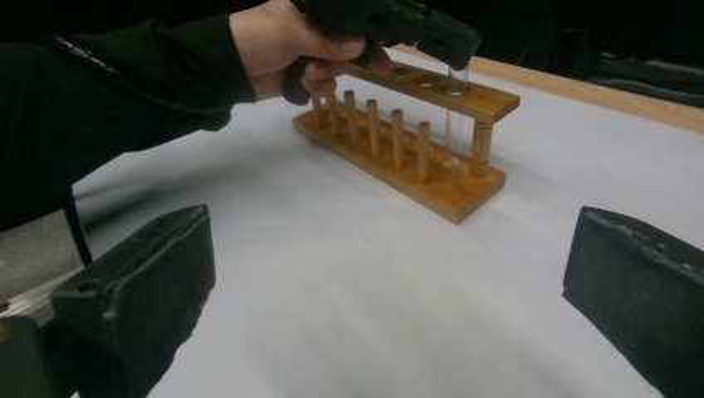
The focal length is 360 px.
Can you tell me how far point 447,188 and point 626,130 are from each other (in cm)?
21.4

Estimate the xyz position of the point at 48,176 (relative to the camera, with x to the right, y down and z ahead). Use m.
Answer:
(-0.225, -0.016, 0.267)

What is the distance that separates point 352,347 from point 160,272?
0.578ft

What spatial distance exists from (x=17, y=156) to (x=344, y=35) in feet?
0.799

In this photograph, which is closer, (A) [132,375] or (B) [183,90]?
(A) [132,375]

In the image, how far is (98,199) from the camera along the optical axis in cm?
37.5

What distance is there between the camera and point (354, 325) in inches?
9.16

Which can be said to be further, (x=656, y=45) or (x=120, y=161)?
(x=656, y=45)

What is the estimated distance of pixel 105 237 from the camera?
328mm

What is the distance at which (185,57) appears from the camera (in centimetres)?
27.3

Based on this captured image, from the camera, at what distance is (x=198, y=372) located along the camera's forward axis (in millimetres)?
221

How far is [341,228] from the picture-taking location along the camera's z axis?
30.3 centimetres

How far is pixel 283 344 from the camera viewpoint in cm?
22.9

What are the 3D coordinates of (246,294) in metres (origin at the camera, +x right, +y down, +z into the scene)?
(-0.076, 0.070, 0.261)

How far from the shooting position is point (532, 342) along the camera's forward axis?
212 millimetres

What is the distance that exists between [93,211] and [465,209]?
14.09 inches

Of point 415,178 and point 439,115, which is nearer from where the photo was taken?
point 415,178

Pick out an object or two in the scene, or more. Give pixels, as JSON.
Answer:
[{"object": "rack", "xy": [415, 153]}]
